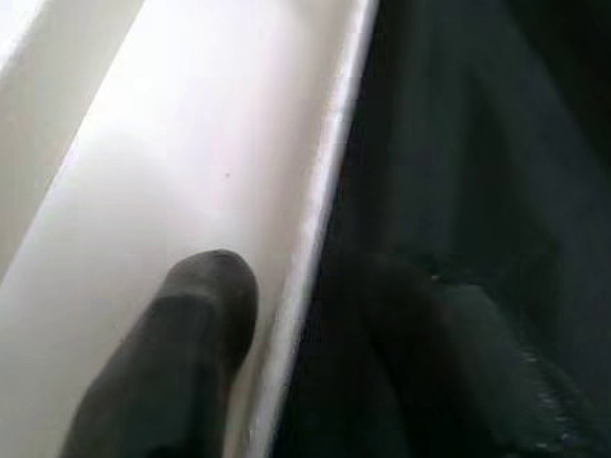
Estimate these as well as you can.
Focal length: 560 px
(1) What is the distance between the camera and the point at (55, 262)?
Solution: I'd estimate 11.5 centimetres.
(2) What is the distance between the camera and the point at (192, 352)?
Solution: I'd estimate 6.5 centimetres.
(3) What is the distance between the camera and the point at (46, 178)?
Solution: I'd estimate 12.3 centimetres.
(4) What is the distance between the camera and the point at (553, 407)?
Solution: I'd estimate 6.2 centimetres.
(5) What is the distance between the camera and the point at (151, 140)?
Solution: I'd estimate 13.5 centimetres.
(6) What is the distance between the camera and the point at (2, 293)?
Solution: I'd estimate 10.8 centimetres.
